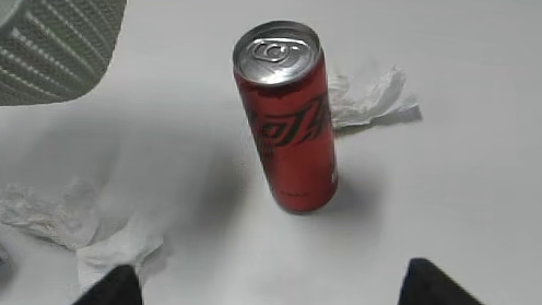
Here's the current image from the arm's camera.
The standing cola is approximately 2 inches in width.
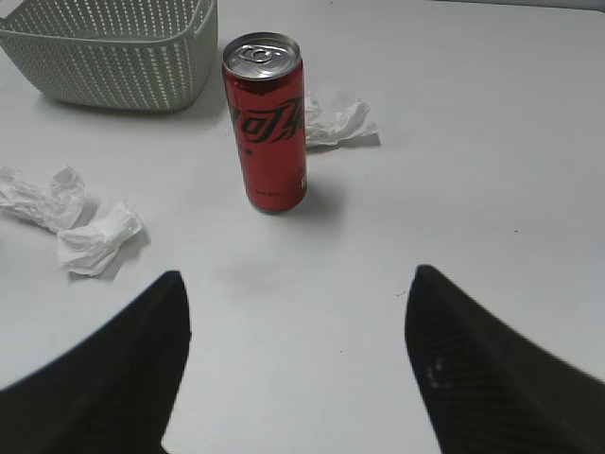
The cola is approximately 2 inches in width.
